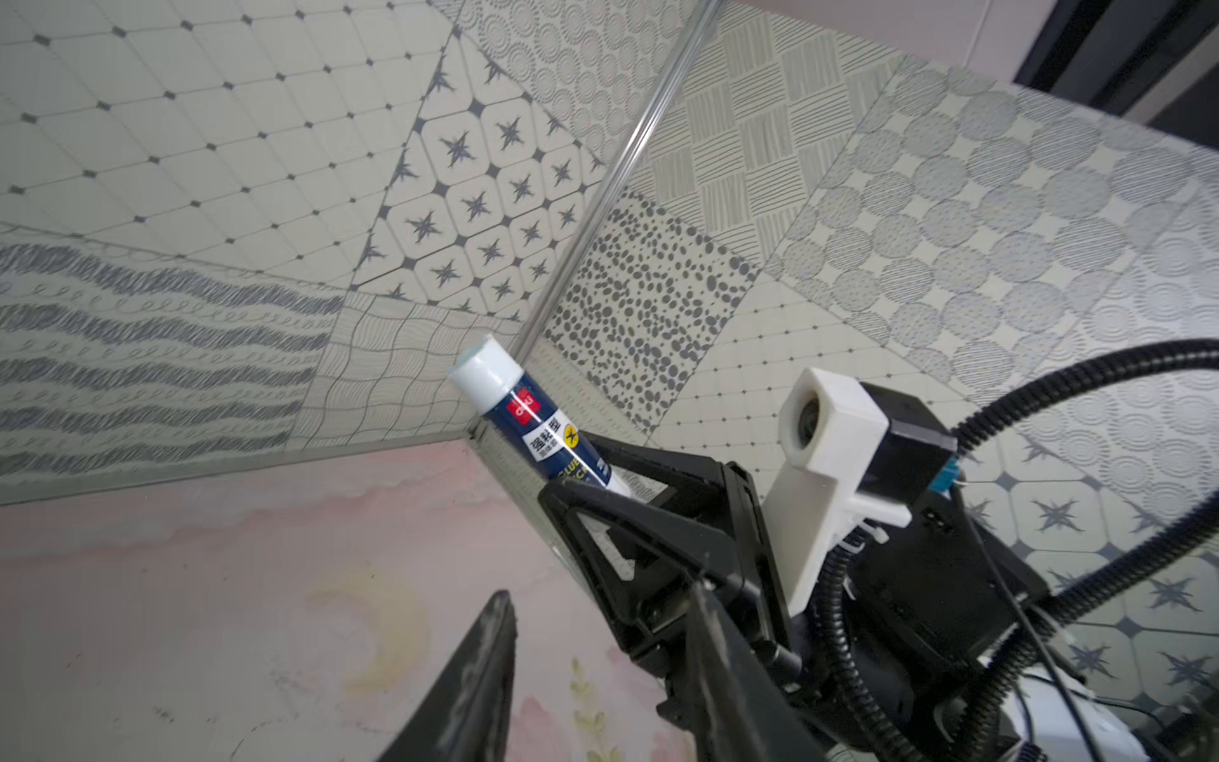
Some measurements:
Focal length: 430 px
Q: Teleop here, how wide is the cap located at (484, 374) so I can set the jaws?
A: approximately 2.2 cm
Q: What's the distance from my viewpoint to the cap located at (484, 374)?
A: approximately 16.1 cm
